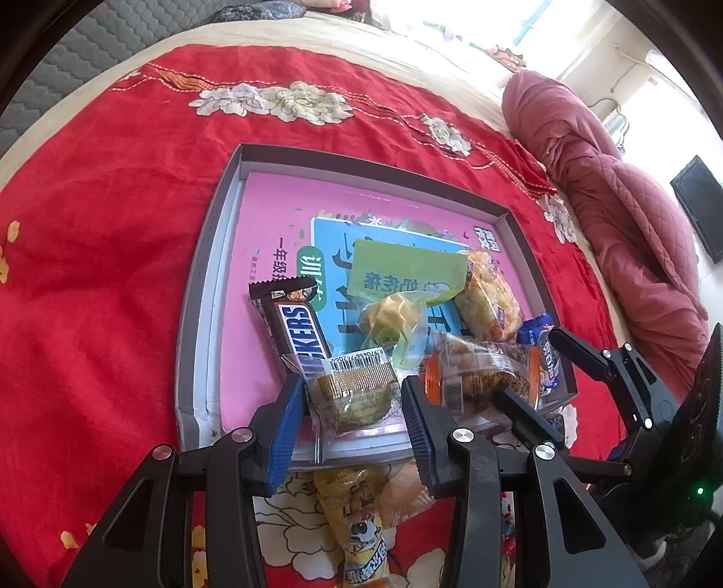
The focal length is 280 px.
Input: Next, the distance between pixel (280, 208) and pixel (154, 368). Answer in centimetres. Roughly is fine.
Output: Approximately 15 cm
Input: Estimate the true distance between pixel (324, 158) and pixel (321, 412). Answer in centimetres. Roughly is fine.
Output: Approximately 20 cm
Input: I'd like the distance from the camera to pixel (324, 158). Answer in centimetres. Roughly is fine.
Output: Approximately 21 cm
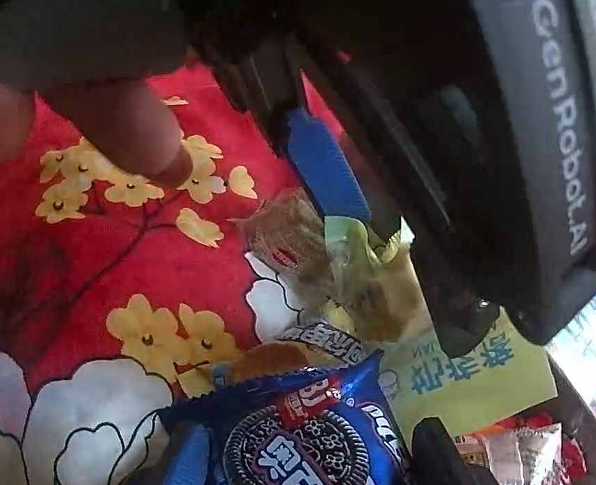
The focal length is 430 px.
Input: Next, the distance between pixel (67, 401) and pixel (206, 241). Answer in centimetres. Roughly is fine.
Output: Approximately 8 cm
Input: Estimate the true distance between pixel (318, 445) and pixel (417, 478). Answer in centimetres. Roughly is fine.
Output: Approximately 3 cm
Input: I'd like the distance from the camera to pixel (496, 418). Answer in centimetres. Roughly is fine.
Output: Approximately 11 cm
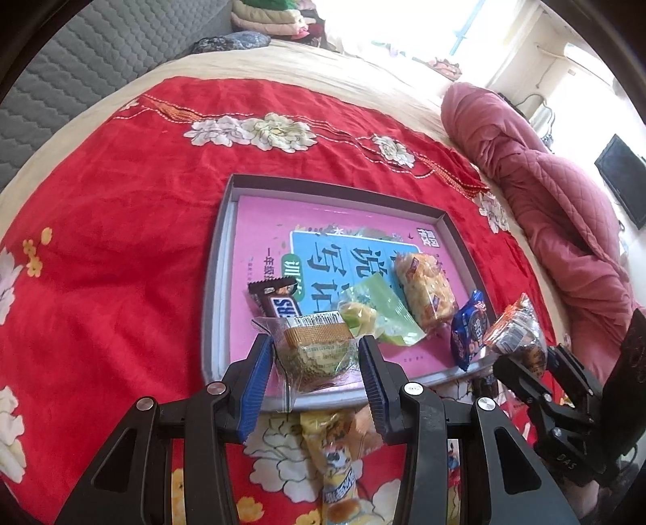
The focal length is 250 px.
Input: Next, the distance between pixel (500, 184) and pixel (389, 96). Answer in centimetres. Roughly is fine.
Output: Approximately 50 cm
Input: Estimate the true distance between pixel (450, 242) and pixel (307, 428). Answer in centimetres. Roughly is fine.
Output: Approximately 30 cm
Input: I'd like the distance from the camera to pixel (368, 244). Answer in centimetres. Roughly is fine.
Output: Approximately 28 cm
